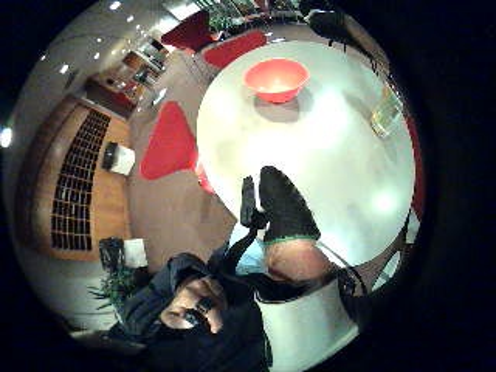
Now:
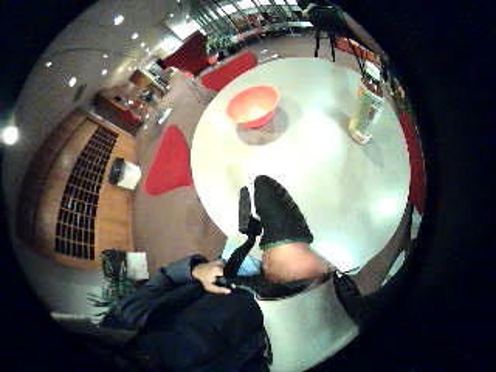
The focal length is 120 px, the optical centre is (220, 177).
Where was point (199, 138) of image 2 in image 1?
[206, 114]
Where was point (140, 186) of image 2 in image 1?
[135, 171]
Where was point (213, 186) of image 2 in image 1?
[226, 169]
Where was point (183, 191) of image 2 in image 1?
[182, 174]
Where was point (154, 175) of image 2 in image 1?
[150, 159]
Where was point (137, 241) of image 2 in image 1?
[133, 227]
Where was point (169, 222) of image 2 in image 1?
[167, 207]
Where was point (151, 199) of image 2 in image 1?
[147, 183]
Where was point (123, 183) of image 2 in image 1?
[117, 168]
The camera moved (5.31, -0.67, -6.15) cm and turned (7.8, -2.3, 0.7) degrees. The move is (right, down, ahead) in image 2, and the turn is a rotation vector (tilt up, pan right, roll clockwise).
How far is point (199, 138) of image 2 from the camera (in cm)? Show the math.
In image 1: (206, 114)
Lens distortion: too large to triangulate
Depth: about 49.4 cm
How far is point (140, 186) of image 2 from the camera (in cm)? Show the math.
In image 1: (135, 171)
Lens distortion: too large to triangulate
Depth: about 245.3 cm
